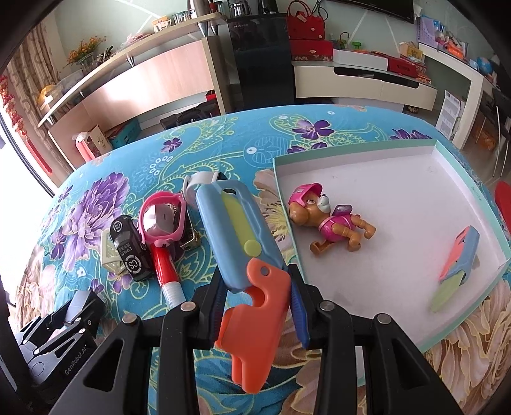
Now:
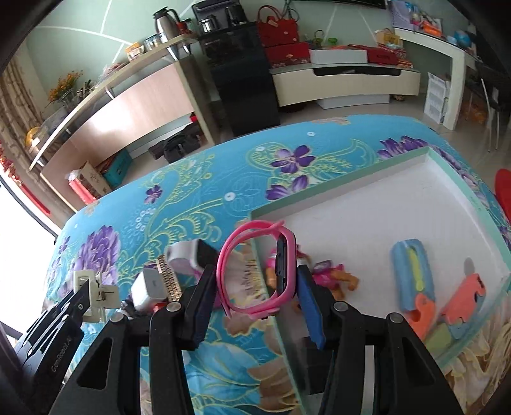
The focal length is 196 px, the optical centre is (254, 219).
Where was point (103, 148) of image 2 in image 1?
[114, 115]
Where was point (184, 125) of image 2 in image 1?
[198, 102]
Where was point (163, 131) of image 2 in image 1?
[177, 106]
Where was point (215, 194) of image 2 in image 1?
[236, 147]
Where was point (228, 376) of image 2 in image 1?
hidden
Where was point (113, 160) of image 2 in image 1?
[122, 128]
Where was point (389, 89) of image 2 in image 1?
[404, 99]
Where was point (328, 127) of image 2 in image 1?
[347, 110]
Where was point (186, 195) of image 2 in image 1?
[207, 147]
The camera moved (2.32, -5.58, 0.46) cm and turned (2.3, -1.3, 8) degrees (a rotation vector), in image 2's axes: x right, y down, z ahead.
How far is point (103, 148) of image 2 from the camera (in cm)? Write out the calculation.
Same point in image 1: (114, 115)
Lens distortion: too large to triangulate
Estimated depth ≈ 118.2 cm
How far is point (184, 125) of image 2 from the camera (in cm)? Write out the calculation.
Same point in image 1: (198, 102)
Lens distortion: too large to triangulate
Estimated depth ≈ 139.6 cm
